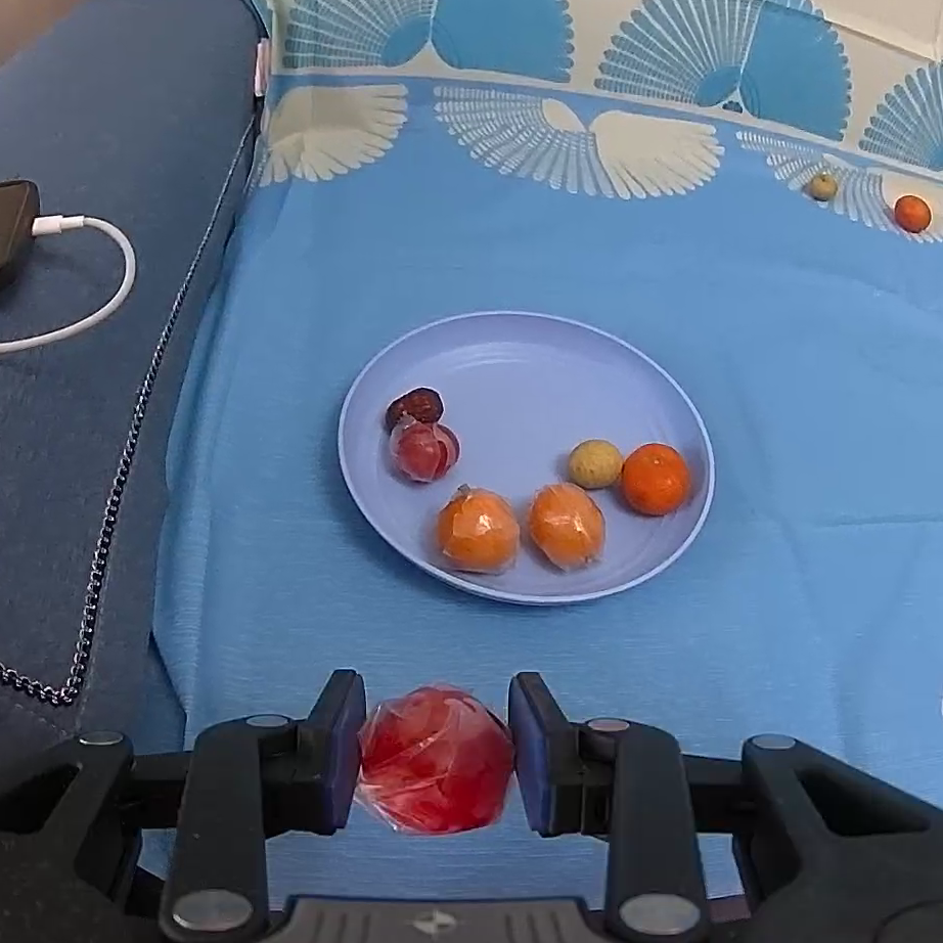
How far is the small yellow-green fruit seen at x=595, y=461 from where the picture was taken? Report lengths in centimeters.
About 39.1 cm
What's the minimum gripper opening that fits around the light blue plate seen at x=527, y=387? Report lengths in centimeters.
About 20.0 cm
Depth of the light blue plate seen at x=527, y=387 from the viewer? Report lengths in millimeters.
About 441 mm
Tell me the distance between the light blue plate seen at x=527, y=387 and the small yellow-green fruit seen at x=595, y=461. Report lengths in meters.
About 0.075 m
